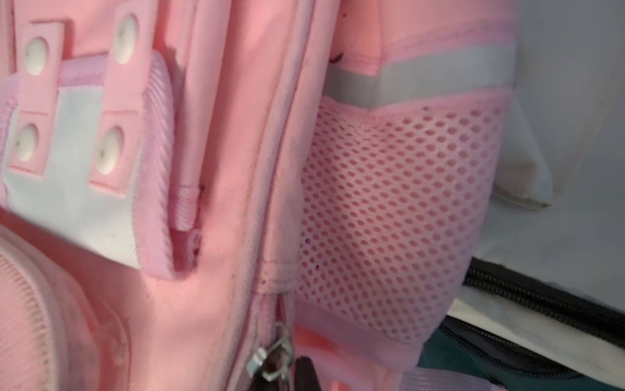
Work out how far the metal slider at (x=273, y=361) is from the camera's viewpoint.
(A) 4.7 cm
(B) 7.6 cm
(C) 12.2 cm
B
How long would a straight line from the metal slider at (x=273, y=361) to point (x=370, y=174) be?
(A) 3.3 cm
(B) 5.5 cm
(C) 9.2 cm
B
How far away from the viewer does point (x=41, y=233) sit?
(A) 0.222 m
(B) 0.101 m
B
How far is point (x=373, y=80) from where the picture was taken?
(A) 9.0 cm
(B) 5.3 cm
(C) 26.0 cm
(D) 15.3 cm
A
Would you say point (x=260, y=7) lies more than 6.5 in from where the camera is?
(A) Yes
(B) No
B
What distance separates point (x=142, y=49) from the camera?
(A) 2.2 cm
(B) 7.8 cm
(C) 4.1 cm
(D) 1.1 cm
B
